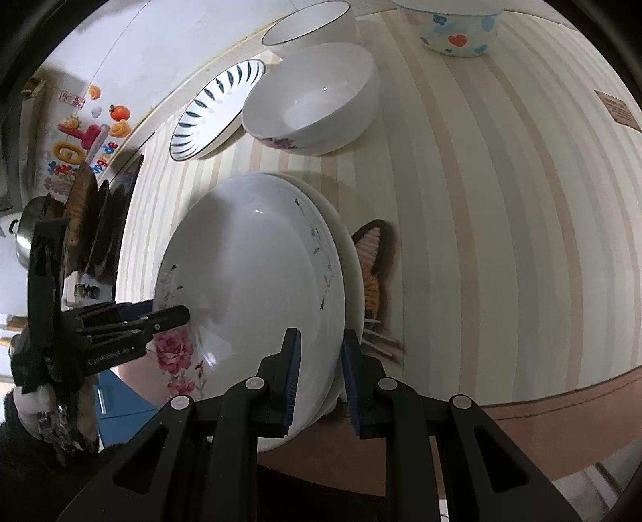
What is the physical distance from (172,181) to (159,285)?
0.636 ft

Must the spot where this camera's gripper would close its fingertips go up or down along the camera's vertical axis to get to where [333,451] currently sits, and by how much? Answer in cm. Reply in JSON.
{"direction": "down", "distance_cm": 10.0}

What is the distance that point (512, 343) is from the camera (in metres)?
0.115

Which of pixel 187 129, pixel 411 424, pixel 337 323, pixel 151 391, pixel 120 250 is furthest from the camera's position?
pixel 120 250

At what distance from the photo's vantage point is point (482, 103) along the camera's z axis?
0.455 feet

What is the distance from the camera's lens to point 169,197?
30.2 centimetres

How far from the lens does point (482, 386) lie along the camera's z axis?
0.119m

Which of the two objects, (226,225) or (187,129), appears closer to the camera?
(226,225)

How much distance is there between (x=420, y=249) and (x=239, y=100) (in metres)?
0.310

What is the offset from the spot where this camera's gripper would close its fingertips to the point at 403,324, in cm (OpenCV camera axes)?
(5.2, -0.3, 1.9)

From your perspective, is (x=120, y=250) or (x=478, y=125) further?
(x=120, y=250)

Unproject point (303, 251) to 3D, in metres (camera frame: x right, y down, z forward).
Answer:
(-0.010, -0.012, 0.158)

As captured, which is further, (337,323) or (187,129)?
(187,129)

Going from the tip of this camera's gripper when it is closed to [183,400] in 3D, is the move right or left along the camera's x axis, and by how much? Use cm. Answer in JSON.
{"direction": "left", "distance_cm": 4.6}

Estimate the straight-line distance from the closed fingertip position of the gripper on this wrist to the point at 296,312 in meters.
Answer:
0.033

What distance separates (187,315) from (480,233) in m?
0.241

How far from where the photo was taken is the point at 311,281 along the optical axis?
0.153m

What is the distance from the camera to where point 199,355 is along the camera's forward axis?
186 millimetres

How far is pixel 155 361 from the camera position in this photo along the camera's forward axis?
261mm

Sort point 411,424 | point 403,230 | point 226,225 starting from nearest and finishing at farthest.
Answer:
point 411,424, point 403,230, point 226,225

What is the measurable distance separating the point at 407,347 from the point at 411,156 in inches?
5.32

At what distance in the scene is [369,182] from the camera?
17.3 centimetres

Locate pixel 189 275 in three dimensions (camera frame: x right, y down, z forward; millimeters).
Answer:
(-120, 4, 206)

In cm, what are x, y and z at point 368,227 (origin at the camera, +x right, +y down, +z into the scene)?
(3.4, -3.1, 16.8)

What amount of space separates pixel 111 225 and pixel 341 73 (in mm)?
569

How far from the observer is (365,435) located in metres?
0.064
